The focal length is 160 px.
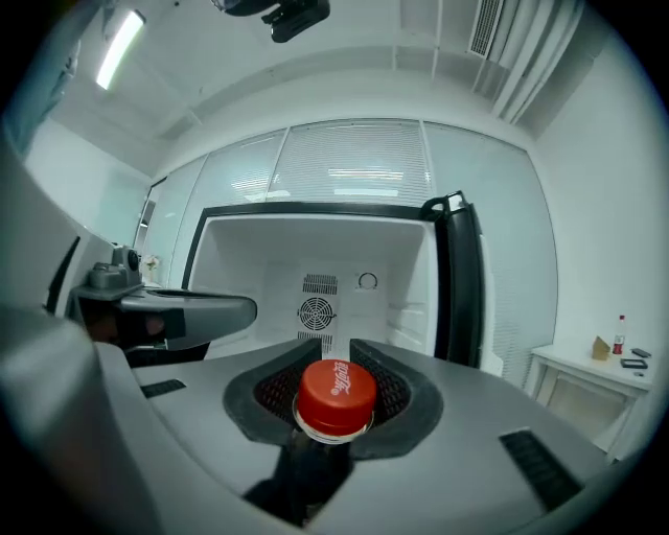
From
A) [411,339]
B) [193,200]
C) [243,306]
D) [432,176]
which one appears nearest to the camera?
[243,306]

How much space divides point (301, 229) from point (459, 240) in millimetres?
219

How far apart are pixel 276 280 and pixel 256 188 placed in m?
0.961

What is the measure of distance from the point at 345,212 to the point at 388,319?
26.7 cm

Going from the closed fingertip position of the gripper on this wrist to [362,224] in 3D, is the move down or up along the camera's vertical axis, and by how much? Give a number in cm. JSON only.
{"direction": "up", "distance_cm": 10.7}

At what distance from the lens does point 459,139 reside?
2.627ft

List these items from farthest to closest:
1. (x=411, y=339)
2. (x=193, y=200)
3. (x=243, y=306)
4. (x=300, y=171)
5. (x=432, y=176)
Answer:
(x=193, y=200) > (x=300, y=171) > (x=432, y=176) > (x=411, y=339) > (x=243, y=306)

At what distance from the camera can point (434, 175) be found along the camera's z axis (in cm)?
80.7

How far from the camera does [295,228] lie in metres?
0.244

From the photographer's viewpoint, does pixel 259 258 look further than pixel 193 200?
No

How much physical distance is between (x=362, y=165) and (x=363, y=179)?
0.111m

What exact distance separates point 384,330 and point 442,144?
126.9cm

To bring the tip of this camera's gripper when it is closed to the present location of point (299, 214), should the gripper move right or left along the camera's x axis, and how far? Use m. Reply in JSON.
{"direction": "left", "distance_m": 0.045}

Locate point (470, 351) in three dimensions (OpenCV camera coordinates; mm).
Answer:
(143, 94, 123)

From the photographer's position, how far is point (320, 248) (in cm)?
31.8

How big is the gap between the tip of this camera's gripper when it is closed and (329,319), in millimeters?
281

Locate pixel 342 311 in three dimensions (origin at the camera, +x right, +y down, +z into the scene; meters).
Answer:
(0.015, 0.120, 0.376)

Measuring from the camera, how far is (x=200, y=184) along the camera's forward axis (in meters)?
1.208

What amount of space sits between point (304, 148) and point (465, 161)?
1.152m

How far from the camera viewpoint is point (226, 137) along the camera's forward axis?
1285mm

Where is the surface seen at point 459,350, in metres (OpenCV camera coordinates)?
(0.134, 0.095, 0.132)

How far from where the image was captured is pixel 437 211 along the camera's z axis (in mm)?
186

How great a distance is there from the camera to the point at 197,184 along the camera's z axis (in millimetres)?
1220

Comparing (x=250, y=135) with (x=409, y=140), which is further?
(x=250, y=135)

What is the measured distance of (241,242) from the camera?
0.299 metres

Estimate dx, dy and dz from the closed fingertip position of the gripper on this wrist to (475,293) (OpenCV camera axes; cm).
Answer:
(15.6, -2.1, 2.8)

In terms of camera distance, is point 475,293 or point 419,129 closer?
point 475,293
